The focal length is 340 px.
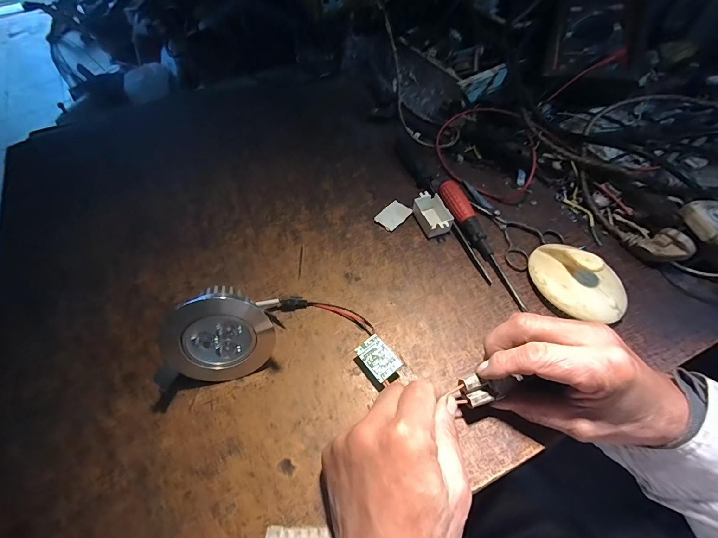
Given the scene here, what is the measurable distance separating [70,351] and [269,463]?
0.202 metres

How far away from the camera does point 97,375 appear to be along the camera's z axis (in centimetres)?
28.7

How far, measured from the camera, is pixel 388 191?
0.410 m

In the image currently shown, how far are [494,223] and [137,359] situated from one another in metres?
0.377

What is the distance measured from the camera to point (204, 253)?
14.12 inches

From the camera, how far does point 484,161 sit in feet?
1.420

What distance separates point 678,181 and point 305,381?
0.414 m

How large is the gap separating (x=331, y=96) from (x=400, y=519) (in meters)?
0.528

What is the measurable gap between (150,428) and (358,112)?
0.450m

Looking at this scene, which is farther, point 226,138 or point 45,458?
point 226,138

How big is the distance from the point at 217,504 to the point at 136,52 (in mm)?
2312

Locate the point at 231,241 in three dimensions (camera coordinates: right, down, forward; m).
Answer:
(-0.136, -0.030, 0.368)

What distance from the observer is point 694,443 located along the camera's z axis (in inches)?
8.91

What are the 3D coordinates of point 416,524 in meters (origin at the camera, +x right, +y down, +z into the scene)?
(0.032, 0.140, 0.185)

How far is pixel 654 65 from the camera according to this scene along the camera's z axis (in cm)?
51.4

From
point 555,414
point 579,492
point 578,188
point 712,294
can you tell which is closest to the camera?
point 555,414

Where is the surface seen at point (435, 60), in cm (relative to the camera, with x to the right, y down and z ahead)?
(11.0, -30.0, 49.9)

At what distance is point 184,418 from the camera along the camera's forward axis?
0.895ft

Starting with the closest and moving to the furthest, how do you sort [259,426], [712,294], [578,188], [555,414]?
1. [555,414]
2. [259,426]
3. [712,294]
4. [578,188]

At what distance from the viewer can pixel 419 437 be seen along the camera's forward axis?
0.199 m

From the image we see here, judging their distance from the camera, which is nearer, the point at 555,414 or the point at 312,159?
the point at 555,414

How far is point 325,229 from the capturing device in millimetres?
380
